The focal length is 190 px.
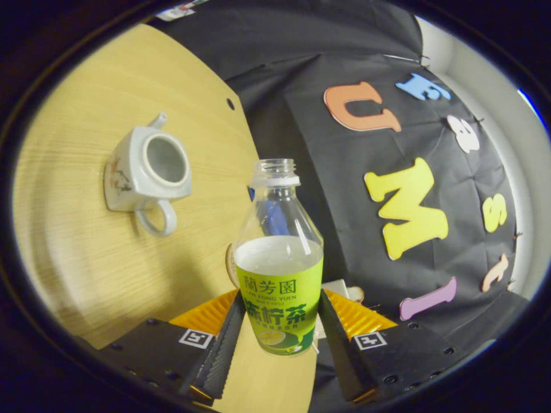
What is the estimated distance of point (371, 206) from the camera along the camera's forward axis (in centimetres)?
58.9

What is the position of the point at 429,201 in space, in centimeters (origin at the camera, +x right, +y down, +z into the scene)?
(59.3, -2.7, 53.3)

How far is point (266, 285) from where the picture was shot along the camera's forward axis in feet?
0.319

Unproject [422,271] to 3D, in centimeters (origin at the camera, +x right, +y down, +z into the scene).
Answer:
(55.8, 27.7, 49.5)

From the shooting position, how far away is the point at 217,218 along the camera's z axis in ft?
1.031

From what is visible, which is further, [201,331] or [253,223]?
[253,223]

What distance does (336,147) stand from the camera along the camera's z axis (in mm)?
639

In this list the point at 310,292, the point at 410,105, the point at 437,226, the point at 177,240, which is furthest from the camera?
the point at 410,105

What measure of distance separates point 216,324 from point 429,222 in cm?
76.3

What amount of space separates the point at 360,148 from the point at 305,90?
40.4 cm

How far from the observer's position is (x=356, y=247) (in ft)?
1.916

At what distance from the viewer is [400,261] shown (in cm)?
53.2

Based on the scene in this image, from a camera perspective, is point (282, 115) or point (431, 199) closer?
point (431, 199)

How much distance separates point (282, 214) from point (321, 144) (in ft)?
2.068

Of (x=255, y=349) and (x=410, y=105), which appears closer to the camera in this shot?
(x=255, y=349)

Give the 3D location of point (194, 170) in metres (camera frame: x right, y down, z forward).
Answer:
(-0.141, -0.072, 0.294)

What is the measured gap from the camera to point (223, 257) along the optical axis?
0.283 meters

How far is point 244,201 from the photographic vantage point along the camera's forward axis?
1.463 feet

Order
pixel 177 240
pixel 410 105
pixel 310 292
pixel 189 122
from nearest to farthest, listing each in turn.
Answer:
pixel 310 292
pixel 177 240
pixel 189 122
pixel 410 105

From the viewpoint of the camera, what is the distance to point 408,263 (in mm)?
521

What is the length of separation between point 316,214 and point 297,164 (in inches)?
8.57

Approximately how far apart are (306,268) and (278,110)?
0.786 meters

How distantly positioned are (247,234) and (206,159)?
0.292 meters
